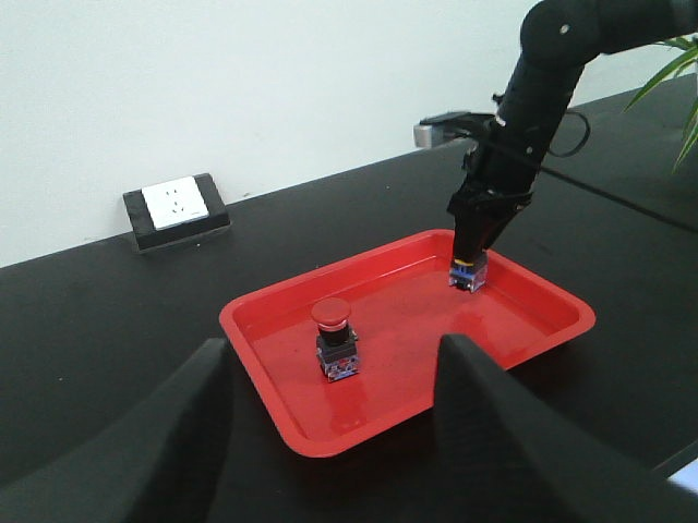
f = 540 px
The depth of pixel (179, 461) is 3 in.
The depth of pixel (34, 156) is 32 in.
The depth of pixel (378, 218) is 34 in.
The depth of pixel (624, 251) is 27 in.
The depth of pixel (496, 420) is 3 in.
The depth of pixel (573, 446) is 3 in.
